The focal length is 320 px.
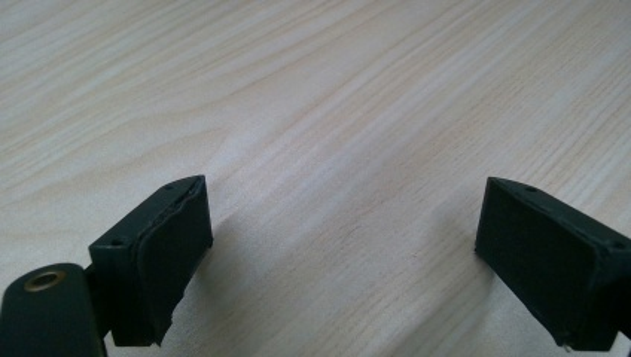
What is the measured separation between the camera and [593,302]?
0.058 m

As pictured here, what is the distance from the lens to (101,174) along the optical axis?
0.114m

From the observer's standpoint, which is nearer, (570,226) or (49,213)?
(570,226)

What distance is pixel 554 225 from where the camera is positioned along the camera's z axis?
64 millimetres

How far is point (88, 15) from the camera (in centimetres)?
15.3

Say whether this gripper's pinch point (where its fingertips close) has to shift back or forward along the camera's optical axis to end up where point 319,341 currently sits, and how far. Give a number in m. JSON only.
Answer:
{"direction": "back", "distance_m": 0.024}

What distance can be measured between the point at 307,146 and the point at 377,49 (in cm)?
5.9

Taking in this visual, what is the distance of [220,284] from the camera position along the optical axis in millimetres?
97

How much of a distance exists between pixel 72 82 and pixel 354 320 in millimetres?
145

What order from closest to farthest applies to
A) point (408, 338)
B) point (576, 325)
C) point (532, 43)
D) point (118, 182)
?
point (576, 325) < point (408, 338) < point (118, 182) < point (532, 43)

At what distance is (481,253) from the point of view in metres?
0.098

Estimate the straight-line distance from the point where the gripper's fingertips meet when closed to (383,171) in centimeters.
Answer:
1.7

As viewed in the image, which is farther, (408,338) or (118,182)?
(118,182)

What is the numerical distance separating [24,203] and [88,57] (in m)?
0.069

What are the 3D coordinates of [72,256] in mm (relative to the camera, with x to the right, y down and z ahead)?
(-77, 25, 101)

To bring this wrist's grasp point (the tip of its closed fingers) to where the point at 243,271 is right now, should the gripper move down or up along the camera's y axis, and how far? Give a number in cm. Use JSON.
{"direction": "down", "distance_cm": 2.1}

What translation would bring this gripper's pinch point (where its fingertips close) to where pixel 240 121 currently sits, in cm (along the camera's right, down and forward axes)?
(-3.8, -2.9, 1.0)

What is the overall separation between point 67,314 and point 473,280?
3.88 inches

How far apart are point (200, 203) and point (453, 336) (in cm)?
7.9

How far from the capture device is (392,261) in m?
0.100

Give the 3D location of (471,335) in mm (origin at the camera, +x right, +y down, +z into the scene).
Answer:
(44, 44, 90)

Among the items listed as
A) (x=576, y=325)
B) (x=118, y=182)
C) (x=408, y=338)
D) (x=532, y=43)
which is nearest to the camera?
(x=576, y=325)

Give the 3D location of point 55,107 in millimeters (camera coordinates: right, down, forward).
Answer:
(-103, -28, 127)

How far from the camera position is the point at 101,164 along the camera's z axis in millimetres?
116

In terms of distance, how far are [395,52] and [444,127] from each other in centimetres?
4.2

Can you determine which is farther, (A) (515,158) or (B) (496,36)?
(B) (496,36)

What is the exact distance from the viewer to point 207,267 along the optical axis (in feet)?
0.325
